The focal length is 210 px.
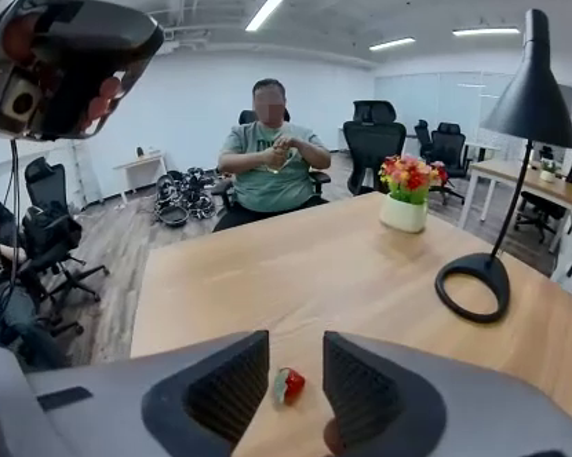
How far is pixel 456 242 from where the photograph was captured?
42.3 centimetres

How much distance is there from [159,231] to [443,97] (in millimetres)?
6034

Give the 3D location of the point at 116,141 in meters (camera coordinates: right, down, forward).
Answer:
(-3.566, -1.838, 3.516)

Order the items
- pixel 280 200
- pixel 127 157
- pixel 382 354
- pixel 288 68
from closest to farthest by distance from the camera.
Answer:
pixel 382 354
pixel 280 200
pixel 127 157
pixel 288 68

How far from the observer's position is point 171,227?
2.378 meters

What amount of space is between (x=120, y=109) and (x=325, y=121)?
491.2cm

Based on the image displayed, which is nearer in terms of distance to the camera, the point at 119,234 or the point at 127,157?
the point at 119,234

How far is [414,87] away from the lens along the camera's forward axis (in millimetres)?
4024

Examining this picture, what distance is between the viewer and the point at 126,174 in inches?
147.88

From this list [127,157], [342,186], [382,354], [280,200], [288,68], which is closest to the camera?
[382,354]

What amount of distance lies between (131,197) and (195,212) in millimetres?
2309

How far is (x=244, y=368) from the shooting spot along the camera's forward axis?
0.272 feet

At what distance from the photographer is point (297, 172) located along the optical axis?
3.770 feet

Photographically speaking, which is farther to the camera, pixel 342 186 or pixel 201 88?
pixel 201 88

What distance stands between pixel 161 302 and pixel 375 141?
5.266ft

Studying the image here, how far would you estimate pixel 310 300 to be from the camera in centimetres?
33.3

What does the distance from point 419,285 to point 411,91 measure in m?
5.950

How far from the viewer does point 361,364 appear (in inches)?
2.89

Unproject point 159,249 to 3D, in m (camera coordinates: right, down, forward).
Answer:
(-0.342, 0.056, 0.513)

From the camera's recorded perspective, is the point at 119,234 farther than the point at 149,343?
Yes

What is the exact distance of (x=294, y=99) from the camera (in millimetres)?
4735

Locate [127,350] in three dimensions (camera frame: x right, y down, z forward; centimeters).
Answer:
(-97.3, 73.1, 98.1)

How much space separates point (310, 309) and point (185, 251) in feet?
1.160
